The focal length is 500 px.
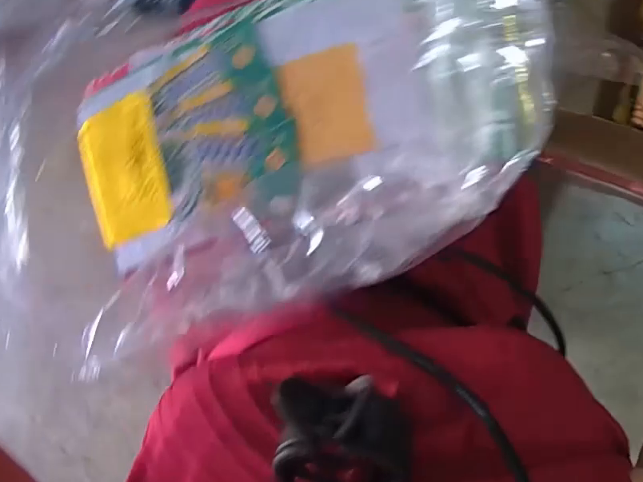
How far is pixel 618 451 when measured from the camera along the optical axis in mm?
200

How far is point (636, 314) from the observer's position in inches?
28.63

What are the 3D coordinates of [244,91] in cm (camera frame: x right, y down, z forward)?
(-5.3, -9.3, 30.1)

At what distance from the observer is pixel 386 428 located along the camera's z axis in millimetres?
167

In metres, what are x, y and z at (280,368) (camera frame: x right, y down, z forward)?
(-0.021, 0.057, 0.222)

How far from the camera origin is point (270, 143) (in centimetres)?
30.3

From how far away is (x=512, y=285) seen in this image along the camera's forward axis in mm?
460

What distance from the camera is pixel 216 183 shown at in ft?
1.041

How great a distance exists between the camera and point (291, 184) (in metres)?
0.302

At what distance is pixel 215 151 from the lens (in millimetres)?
315

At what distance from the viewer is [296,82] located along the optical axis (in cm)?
28.8
